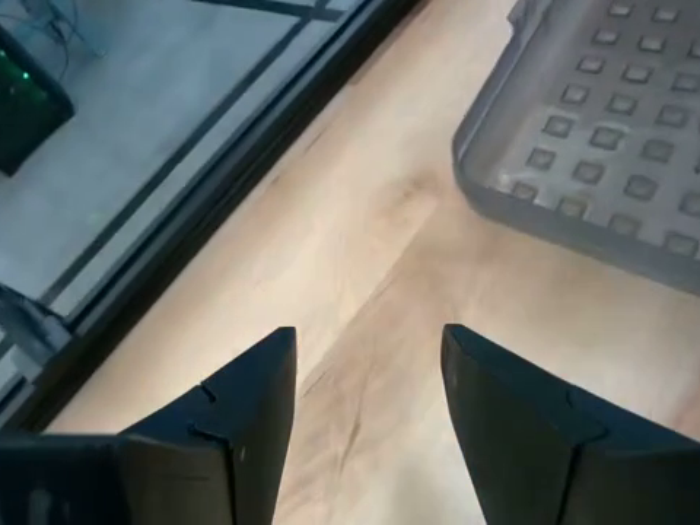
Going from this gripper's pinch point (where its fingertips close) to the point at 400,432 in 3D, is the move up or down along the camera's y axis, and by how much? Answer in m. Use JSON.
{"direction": "down", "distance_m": 0.037}

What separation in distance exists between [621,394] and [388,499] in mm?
79

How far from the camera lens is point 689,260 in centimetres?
14.9

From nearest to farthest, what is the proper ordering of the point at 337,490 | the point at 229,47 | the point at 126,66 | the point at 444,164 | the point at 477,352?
the point at 477,352
the point at 337,490
the point at 444,164
the point at 229,47
the point at 126,66

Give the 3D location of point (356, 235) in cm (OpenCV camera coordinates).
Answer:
(0.3, -1.2, 21.0)

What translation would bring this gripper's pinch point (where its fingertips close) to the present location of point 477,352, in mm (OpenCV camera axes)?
(19, -3, -20)

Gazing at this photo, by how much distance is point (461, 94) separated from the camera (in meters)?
0.23

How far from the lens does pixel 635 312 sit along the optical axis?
0.514 feet

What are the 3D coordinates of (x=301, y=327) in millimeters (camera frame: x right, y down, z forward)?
(-20, 27, 194)

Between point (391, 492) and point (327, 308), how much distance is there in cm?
7.4

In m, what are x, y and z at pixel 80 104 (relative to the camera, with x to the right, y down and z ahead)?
(-1.297, -0.763, 2.210)

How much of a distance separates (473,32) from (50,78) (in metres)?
2.47

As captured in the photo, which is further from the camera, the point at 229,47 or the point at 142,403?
the point at 229,47

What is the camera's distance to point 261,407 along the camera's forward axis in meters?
0.07

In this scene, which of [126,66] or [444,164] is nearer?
[444,164]

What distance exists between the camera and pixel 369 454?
0.16 meters

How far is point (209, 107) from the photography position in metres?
1.81

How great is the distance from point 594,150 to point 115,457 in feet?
0.64

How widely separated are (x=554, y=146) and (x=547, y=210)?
0.04 meters

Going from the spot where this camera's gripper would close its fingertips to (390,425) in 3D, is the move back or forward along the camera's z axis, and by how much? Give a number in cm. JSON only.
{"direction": "forward", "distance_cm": 5.3}

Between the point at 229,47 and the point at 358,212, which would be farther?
the point at 229,47

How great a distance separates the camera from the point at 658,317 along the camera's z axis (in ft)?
0.50

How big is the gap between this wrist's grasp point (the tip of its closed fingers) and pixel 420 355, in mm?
67

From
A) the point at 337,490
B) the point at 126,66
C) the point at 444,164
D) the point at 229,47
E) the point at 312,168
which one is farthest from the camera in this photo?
the point at 126,66

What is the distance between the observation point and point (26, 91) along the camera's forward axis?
6.662 feet

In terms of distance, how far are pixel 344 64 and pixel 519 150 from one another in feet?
0.39

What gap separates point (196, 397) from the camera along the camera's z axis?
0.07 metres
